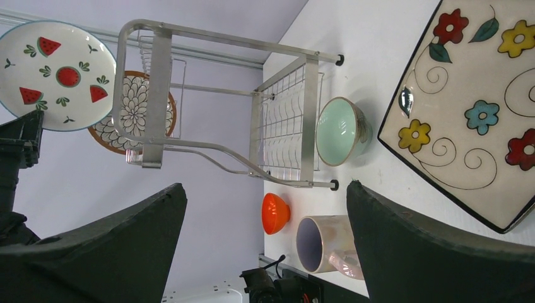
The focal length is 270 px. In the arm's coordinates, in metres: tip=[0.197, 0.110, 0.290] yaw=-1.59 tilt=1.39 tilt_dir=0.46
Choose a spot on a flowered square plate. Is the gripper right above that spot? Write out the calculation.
Flowered square plate: at (457, 129)
Where the gripper would land: right of the image
Error right in the image ≈ -0.068 m
Error up in the image ≈ 0.076 m
Image right, in the arm's axes = (cos(yaw), sin(yaw)) = (cos(-1.59), sin(-1.59)) = (-0.019, -1.000)
Image up, in the arm's axes = (-sin(yaw), cos(yaw)) = (1.000, -0.019)
Move = error right · image right + error up · image up = -0.068 · (-0.019, -1.000) + 0.076 · (1.000, -0.019) = (0.077, 0.067) m
Target = tip + move = (0.197, 0.110) + (0.077, 0.067) = (0.274, 0.177) m
Distance to move = √(0.077² + 0.067²) = 0.102 m
Lined up (within 0.02 m)? 0.102 ≥ 0.02, so no
